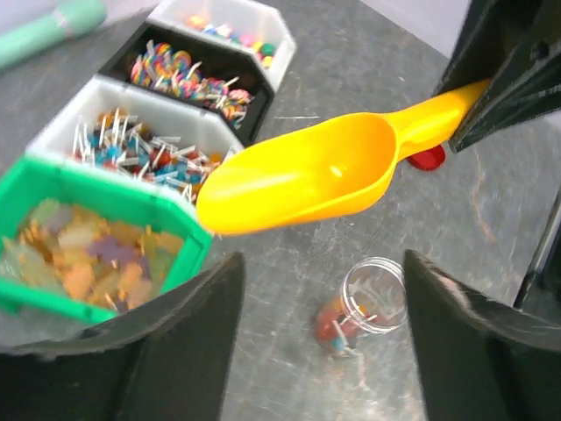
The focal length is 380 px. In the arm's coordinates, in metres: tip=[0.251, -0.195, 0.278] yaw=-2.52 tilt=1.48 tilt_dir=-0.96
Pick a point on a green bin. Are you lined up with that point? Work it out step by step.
Green bin: pixel (38, 180)
Going straight down, the gripper lands at: (272, 383)
Offset right in the image ≈ -0.235 m
Offset up in the image ≈ 0.152 m
Image right, in the arm's axes = (cos(yaw), sin(yaw)) = (cos(-2.52), sin(-2.52)) = (-0.813, -0.582)
Image up, in the arm's axes = (-sin(yaw), cos(yaw)) = (0.582, -0.813)
Move = offset right × image right + offset up × image up = -0.235 × (-0.813, -0.582) + 0.152 × (0.582, -0.813) = (0.280, 0.013) m
Target = tip + move = (0.251, -0.195) + (0.280, 0.013) = (0.531, -0.182) m
Distance to move = √(0.280² + 0.013²) = 0.280 m
Lined up (within 0.02 m)? 0.280 ≥ 0.02, so no
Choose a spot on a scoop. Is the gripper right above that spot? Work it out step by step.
Scoop: pixel (308, 175)
Going straight down, the gripper lands at: (272, 383)
Offset right in the image ≈ 0.000 m
Offset up in the image ≈ 0.082 m
Image right, in the arm's axes = (cos(yaw), sin(yaw)) = (cos(-2.52), sin(-2.52)) = (-0.813, -0.582)
Image up, in the arm's axes = (-sin(yaw), cos(yaw)) = (0.582, -0.813)
Move = offset right × image right + offset up × image up = 0.000 × (-0.813, -0.582) + 0.082 × (0.582, -0.813) = (0.048, -0.067) m
Target = tip + move = (0.251, -0.195) + (0.048, -0.067) = (0.299, -0.262) m
Distance to move = √(0.048² + (-0.067)²) = 0.082 m
Lined up (within 0.02 m)? 0.082 ≥ 0.02, so no
